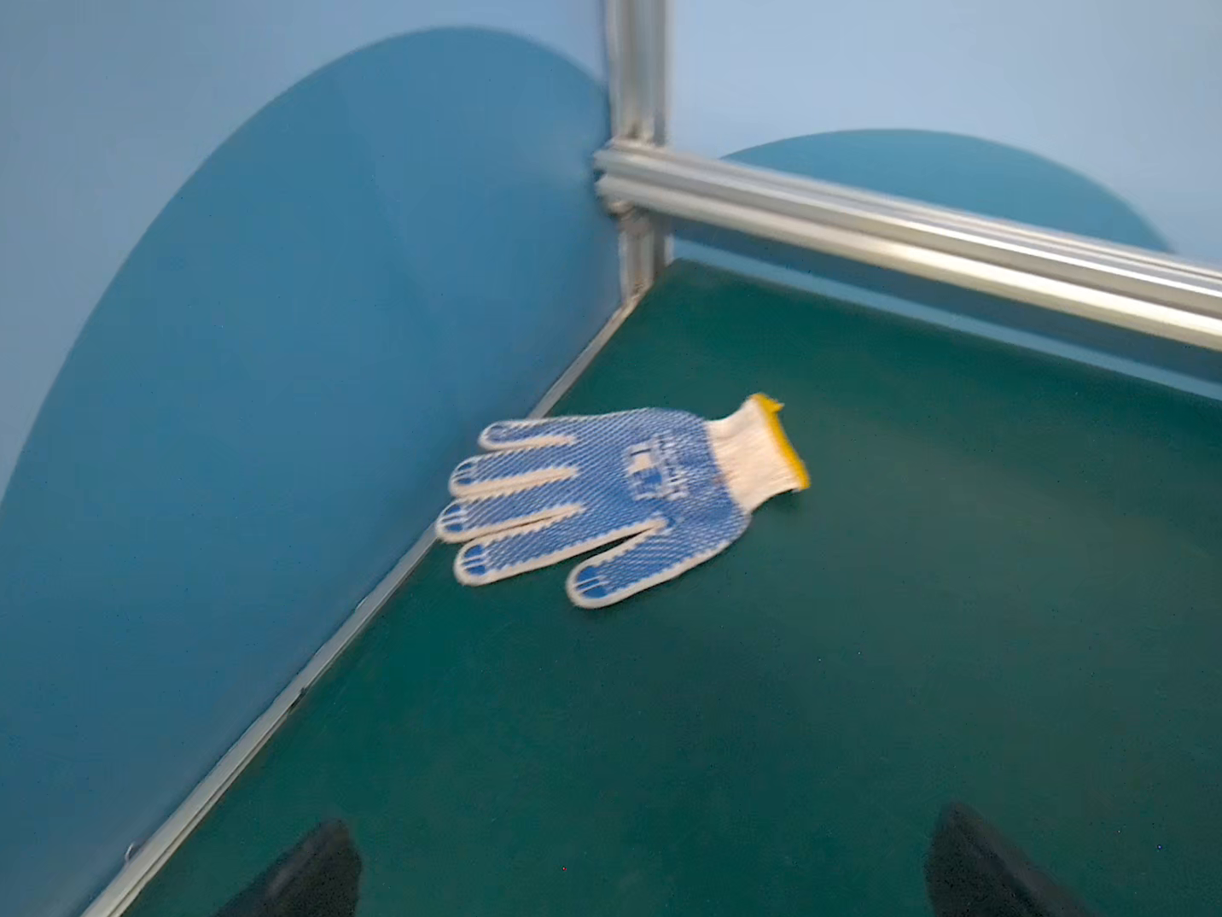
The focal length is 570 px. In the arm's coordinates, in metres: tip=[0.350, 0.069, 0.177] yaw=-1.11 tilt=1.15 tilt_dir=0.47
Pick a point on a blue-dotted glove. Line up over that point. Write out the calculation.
Blue-dotted glove: at (609, 498)
Spot straight below the gripper: (642, 914)
Offset right in the picture ~ -0.018 m
Offset up in the picture ~ 0.185 m
Picture right, in the arm's axes = (cos(yaw), sin(yaw)) = (cos(-1.11), sin(-1.11)) = (0.445, -0.896)
Picture up, in the arm's axes = (-sin(yaw), cos(yaw)) = (0.896, 0.445)
Move = offset right * picture right + offset up * picture up = -0.018 * (0.445, -0.896) + 0.185 * (0.896, 0.445) = (0.158, 0.098) m
New position = tip + move = (0.350, 0.069) + (0.158, 0.098) = (0.508, 0.167) m
Distance to move = sqrt(0.158**2 + 0.098**2) = 0.186 m
Lined up before moving (within 0.02 m)? 0.186 >= 0.02, so no
